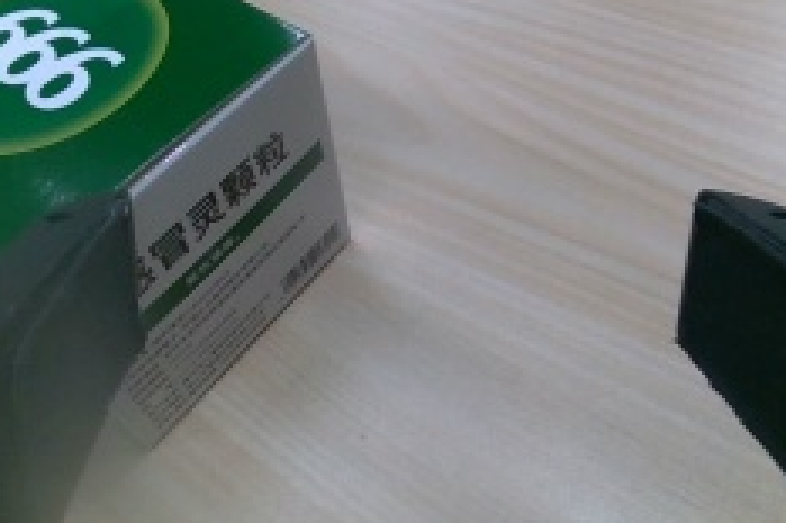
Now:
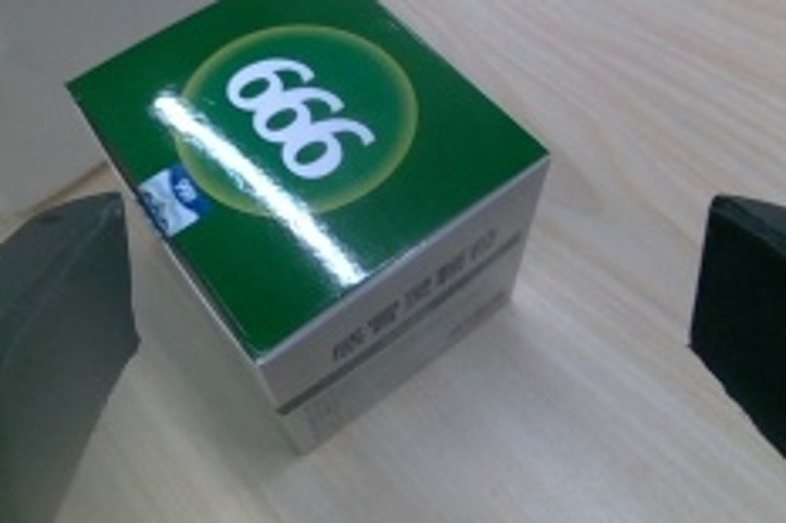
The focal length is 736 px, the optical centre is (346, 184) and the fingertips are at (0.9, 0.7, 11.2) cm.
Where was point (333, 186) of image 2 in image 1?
[81, 111]
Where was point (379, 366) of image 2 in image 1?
[200, 318]
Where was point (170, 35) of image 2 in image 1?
out of view
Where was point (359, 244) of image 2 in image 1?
[111, 158]
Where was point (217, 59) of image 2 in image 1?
out of view
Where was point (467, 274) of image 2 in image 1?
[267, 195]
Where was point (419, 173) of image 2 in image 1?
[174, 80]
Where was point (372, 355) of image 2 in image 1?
[181, 300]
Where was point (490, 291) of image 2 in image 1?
[317, 226]
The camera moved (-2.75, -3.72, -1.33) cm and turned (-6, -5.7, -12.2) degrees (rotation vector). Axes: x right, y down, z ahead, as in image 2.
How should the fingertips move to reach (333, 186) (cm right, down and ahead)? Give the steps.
Match in image 1: (81, 111)
Lens distortion: small
Corrected for the turn = (81, 111) rotated by (6, 5.7, 12.2) degrees = (185, -11)
Parallax in y = -11 − 186 = -197 px
Pixels from centre = -11 − 184 = -195 px
Depth = (focal length × move down − pixels from centre × move ahead) / parallax = (736 × (-3.72) − (-195) × (-1.33)) / (-197) = (-2737.92 − 259.35) / (-197) = -2997.27 / (-197) = 15.2 cm
Right of the camera = (x − centre x) × depth / focal length = (333 − 346) × 15.2 / 736 = -0.3 cm
Down from the camera = (y − centre y) × depth / focal length = (186 − 184) × 15.2 / 736 = 0.0 cm
From the fingertips = (right, down, depth) − fingertips = (-0.3, 0.0, 15.2) − (0.9, 0.7, 11.2) = (-1.2, -0.7, 4.0) cm
Between the fingers? no
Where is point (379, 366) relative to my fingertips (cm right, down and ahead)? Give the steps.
Match in image 1: (200, 318)
Lens distortion: small
Corrected for the turn = (200, 318) rotated by (6, 5.7, 12.2) degrees = (259, 213)
Parallax in y = 213 − 366 = -153 px
Pixels from centre = 213 − 184 = 29 px
Depth = (focal length × move down − pixels from centre × move ahead) / parallax = (736 × (-3.72) − 29 × (-1.33)) / (-153) = (-2737.92 − (-38.57)) / (-153) = -2699.35 / (-153) = 17.6 cm
Right of the camera = (x − centre x) × depth / focal length = (379 − 346) × 17.6 / 736 = 0.8 cm
Down from the camera = (y − centre y) × depth / focal length = (366 − 184) × 17.6 / 736 = 4.4 cm
From the fingertips = (right, down, depth) − fingertips = (0.8, 4.4, 17.6) − (0.9, 0.7, 11.2) = (-0.1, 3.7, 6.4) cm
Between the fingers? no
